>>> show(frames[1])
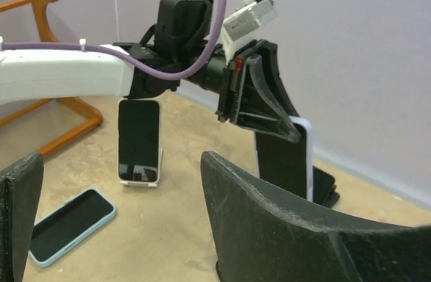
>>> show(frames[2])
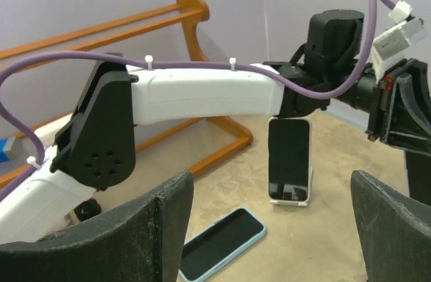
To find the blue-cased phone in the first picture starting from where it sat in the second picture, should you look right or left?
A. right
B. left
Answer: B
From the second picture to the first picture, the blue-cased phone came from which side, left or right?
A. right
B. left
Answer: A
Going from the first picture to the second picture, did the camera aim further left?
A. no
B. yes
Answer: B
